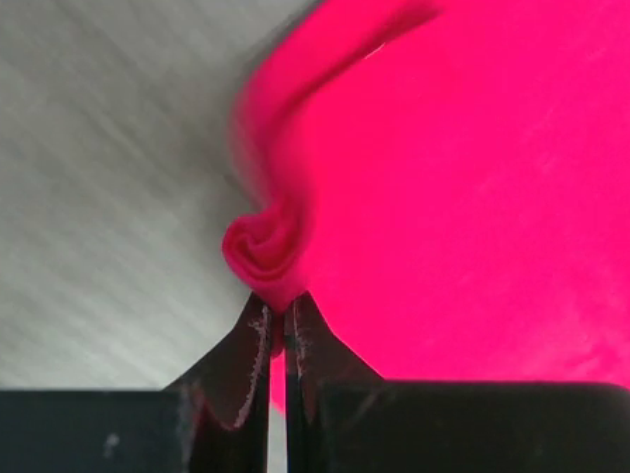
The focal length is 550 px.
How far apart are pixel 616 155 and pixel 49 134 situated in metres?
0.203

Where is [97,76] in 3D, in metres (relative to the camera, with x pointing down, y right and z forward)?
(-0.044, -0.060, 0.149)

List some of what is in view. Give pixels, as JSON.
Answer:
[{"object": "small roll", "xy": [267, 249]}]

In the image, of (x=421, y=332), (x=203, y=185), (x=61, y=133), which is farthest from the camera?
(x=421, y=332)

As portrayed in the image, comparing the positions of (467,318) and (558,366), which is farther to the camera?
(558,366)

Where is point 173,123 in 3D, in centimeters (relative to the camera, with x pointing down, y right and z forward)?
(-3.4, -4.2, 16.2)

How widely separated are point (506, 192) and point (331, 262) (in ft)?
0.235

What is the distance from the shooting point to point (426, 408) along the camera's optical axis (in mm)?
34

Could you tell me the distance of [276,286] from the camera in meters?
0.156

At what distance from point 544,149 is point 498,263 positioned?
47 millimetres

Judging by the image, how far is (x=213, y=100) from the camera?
0.535ft

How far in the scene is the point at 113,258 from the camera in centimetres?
17.3

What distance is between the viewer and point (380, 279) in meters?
0.207

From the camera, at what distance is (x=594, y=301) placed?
24.7cm

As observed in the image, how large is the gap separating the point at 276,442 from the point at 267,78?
0.146 metres

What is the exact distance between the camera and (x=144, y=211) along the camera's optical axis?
17.0 cm

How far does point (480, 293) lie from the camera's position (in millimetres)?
226

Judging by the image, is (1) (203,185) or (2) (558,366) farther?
(2) (558,366)
